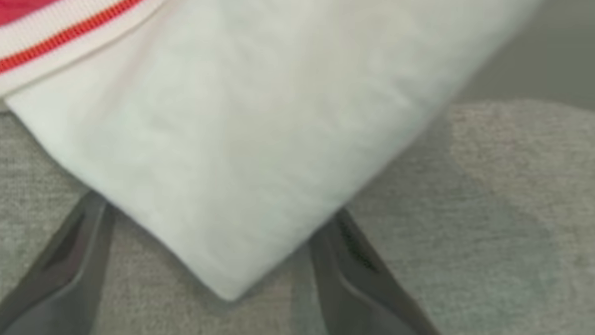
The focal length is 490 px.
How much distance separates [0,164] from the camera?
91 millimetres

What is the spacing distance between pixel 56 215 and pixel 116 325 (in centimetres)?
2.5

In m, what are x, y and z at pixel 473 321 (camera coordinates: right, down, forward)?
(0.038, 0.034, 0.115)

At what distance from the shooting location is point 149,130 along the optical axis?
0.299 ft

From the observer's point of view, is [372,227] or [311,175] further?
[372,227]

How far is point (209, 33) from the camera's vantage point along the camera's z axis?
8.7 centimetres

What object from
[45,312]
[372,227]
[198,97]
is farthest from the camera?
[372,227]

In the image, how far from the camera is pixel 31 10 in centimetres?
9.9

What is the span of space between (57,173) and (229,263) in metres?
0.041

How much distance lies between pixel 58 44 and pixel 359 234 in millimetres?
73

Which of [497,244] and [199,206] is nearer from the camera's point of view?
[199,206]

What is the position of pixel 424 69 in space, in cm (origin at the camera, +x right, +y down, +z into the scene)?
(1.7, -1.3, 7.1)

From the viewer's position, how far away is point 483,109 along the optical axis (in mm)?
138

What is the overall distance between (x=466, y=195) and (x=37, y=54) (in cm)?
10.3

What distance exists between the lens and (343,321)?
86 millimetres

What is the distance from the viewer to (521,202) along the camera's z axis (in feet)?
0.429

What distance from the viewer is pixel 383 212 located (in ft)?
0.383

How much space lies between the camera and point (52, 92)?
0.316 ft

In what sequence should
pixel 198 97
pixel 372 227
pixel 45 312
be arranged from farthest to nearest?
pixel 372 227, pixel 198 97, pixel 45 312

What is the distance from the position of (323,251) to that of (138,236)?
37mm

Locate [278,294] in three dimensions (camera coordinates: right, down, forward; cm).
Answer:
(-0.4, 2.6, 10.2)

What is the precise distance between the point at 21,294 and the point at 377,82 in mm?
63

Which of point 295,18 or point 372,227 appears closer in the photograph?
point 295,18
